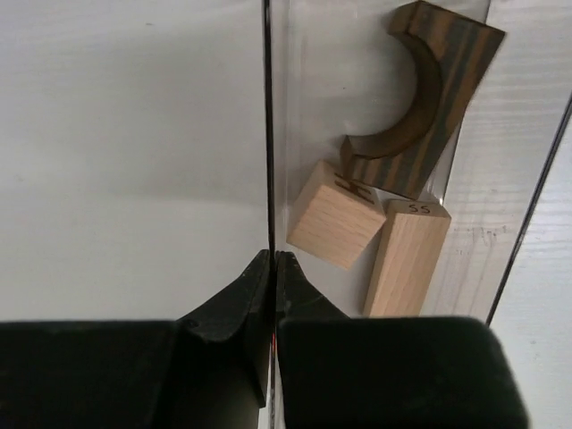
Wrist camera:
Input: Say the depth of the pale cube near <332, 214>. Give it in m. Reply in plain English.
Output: In this image, the depth of the pale cube near <332, 214> is roughly 0.141 m.
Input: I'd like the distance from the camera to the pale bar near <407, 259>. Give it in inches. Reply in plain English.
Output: From the lens, the pale bar near <407, 259> is about 6.4 in away.
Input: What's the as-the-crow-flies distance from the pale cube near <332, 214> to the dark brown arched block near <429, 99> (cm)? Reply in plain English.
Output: The dark brown arched block near <429, 99> lies at a distance from the pale cube near <332, 214> of about 5.7 cm.
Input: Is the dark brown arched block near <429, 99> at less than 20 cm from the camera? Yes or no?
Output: Yes
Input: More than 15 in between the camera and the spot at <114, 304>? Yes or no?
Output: No
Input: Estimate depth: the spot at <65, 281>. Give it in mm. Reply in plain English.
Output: The camera sees the spot at <65, 281> at a depth of 215 mm.
